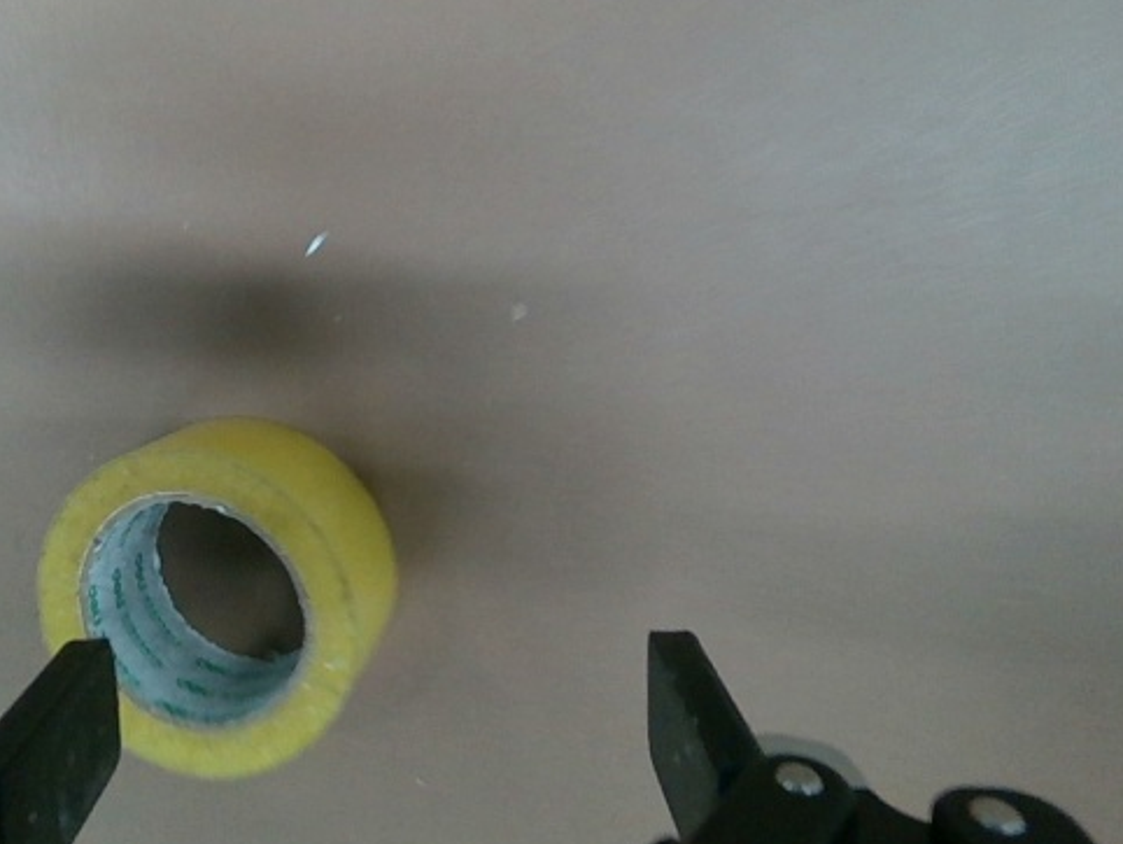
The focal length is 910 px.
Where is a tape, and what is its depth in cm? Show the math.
Position in the image: (208, 709)
Edges: (121, 458), (328, 725)
Size in pixels = √((328 - 121)² + (725 - 458)²) = 338 px
True size ≈ 9.7 cm
Depth = focal length × true size / size in pixels = 910 × 9.7 / 338 = 26.1 cm
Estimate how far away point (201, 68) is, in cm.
30.4
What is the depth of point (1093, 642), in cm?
26.9
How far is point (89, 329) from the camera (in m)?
0.321
